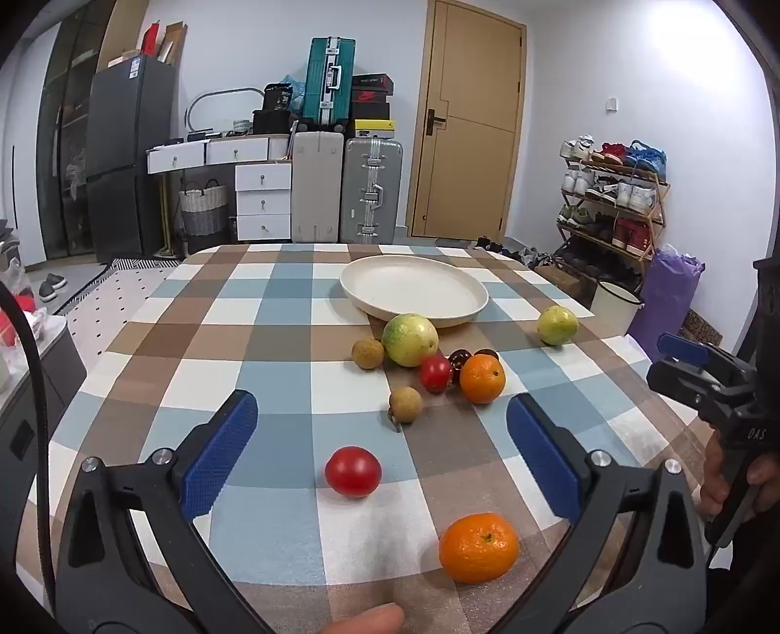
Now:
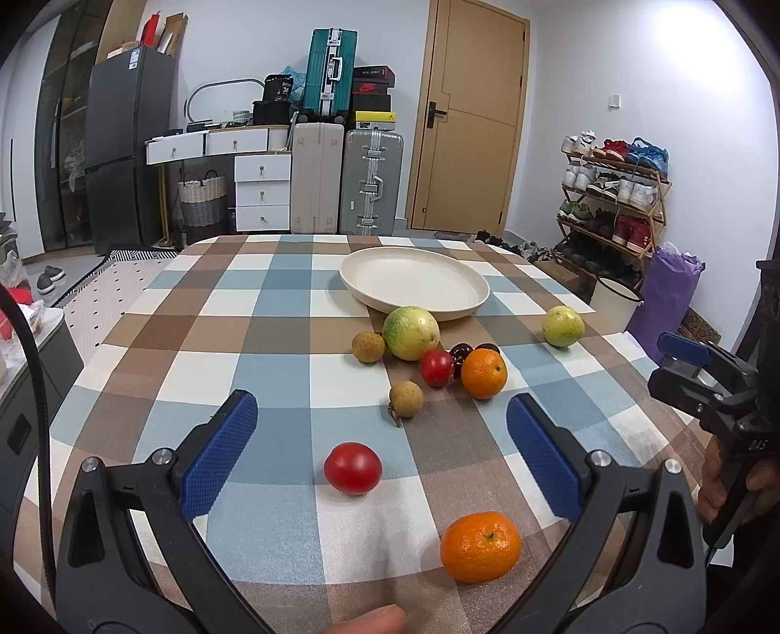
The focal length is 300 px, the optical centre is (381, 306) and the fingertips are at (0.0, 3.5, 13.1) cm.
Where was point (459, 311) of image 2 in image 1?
[458, 317]
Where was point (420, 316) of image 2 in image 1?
[419, 323]
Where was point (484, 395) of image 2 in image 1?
[482, 400]
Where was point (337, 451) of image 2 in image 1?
[337, 455]
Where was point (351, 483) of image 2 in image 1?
[351, 486]
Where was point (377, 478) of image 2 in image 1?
[377, 481]
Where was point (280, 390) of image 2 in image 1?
[282, 397]
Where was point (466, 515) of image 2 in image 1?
[464, 517]
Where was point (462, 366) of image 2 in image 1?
[460, 371]
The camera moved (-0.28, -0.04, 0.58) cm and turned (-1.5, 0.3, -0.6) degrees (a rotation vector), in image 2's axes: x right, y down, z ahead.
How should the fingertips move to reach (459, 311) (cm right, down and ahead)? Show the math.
Same point in image 1: (458, 317)
Lens distortion: small
With the camera's turn undone = (458, 317) rotated by (1.5, -0.3, 0.6) degrees = (456, 310)
Disparity in x = 456 - 459 = -3 px, too small to triangulate
Depth ≈ 35.6 cm
Right of the camera = (x - centre x) * depth / focal length = (459 - 381) * 35.6 / 300 = 9.3 cm
Down from the camera = (y - centre y) * depth / focal length = (311 - 306) * 35.6 / 300 = 0.6 cm
From the fingertips = (right, down, depth) - fingertips = (9.3, 0.6, 35.6) - (0.0, 3.5, 13.1) = (9.3, -2.9, 22.5) cm
Between the fingers? no
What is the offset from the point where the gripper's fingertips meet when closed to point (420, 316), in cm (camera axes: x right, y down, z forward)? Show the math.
Same point in image 1: (419, 323)
Lens distortion: small
With the camera's turn undone = (419, 323) rotated by (1.5, -0.3, 0.6) degrees = (417, 316)
Disparity in x = 417 - 420 = -3 px, too small to triangulate
Depth ≈ 28.8 cm
Right of the camera = (x - centre x) * depth / focal length = (420 - 381) * 28.8 / 300 = 3.7 cm
Down from the camera = (y - centre y) * depth / focal length = (316 - 306) * 28.8 / 300 = 1.0 cm
From the fingertips = (right, down, depth) - fingertips = (3.7, 1.0, 28.8) - (0.0, 3.5, 13.1) = (3.7, -2.5, 15.7) cm
Between the fingers? no
